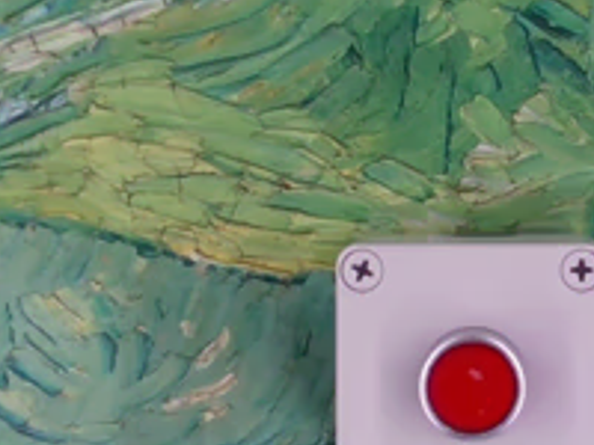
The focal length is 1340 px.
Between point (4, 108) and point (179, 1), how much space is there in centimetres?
6.7

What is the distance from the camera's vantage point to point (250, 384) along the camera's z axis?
0.453 metres

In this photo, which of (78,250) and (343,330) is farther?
(78,250)

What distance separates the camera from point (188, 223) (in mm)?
454

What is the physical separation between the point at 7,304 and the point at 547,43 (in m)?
0.197

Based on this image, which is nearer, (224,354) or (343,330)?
(343,330)

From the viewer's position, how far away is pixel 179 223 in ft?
1.490

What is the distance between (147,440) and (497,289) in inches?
5.95

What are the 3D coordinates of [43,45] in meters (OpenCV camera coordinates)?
(-0.081, -0.058, 0.458)

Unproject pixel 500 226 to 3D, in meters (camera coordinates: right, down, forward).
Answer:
(0.066, 0.002, 0.438)

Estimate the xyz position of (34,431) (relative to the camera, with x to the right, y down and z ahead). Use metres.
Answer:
(-0.085, 0.069, 0.466)

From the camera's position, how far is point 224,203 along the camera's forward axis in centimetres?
45.2

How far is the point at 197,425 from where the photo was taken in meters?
0.457

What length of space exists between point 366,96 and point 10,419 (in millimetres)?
158

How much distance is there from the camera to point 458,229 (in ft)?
1.444

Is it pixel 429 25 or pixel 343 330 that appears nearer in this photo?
pixel 343 330

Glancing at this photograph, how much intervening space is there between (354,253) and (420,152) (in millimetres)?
83

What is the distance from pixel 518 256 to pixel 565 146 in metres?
0.084

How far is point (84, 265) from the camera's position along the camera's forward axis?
1.510ft

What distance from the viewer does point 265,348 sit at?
0.452 m

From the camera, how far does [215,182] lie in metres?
0.452
